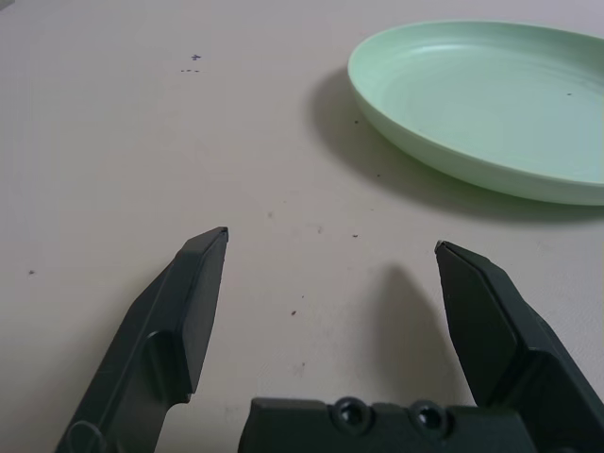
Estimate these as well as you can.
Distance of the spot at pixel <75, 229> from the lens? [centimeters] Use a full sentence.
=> Measured from the camera, the spot at pixel <75, 229> is 17.7 centimeters away.
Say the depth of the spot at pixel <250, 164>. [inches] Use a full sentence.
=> The spot at pixel <250, 164> is at a depth of 7.9 inches.
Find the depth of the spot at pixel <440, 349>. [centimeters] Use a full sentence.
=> The z-distance from the camera to the spot at pixel <440, 349> is 12.3 centimeters.
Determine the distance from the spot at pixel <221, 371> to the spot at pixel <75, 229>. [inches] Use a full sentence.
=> A straight line from the spot at pixel <221, 371> to the spot at pixel <75, 229> would be 4.3 inches long.
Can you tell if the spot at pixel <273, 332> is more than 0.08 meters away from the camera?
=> Yep.
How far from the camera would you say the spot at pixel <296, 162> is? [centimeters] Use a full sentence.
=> The camera is separated from the spot at pixel <296, 162> by 19.9 centimeters.
